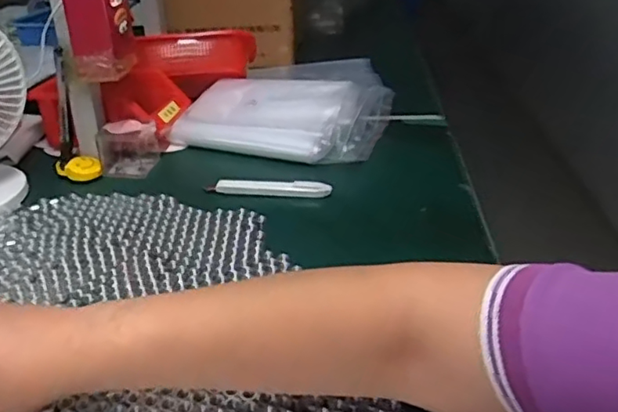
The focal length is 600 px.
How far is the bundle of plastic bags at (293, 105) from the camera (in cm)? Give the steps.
Edges: (174, 122), (391, 109)
Physical span ≈ 28.5 cm
Span in the image = √((391 - 174)² + (122 - 109)²) = 217 px
Distance from the camera = focal length · physical span / span in the image = 600 · 28.5 / 217 = 78.8 cm
